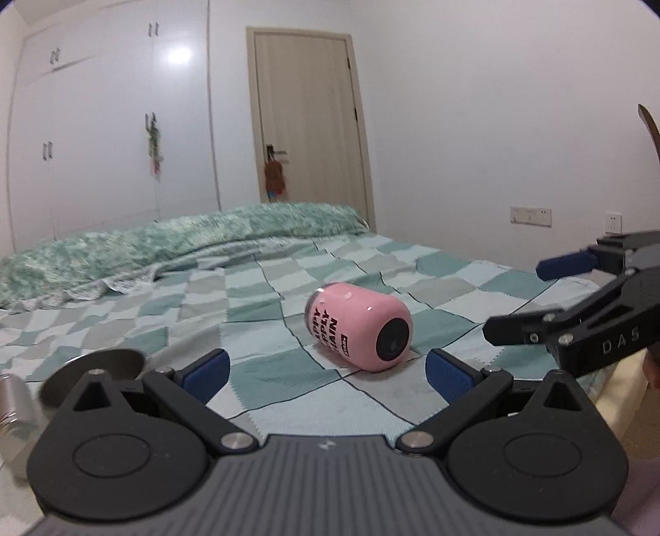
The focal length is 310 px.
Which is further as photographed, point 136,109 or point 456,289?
point 136,109

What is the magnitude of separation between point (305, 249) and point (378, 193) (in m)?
1.68

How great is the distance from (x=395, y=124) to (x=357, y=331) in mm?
2179

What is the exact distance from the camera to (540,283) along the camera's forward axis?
42.2 cm

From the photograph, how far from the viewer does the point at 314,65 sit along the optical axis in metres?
2.08

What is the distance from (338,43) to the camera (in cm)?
210.2

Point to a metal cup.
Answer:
(118, 363)

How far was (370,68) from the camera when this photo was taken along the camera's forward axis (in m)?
2.11

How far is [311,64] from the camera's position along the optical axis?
206.3 centimetres

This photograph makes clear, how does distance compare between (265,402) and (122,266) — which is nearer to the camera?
(265,402)

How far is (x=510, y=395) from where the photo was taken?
81 millimetres

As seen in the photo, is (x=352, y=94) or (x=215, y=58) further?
(x=352, y=94)

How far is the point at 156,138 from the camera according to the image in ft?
5.70

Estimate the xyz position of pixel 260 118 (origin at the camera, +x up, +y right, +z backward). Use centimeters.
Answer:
(113.8, -50.6, -201.7)

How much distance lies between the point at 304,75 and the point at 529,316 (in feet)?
8.25

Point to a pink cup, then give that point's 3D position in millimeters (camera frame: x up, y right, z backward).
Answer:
[358,328], at (-52, 28, -294)

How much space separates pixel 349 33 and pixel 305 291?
265.4 cm

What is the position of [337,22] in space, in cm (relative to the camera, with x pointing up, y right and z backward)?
(222.1, 7.4, -205.2)

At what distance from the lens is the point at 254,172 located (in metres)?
2.09
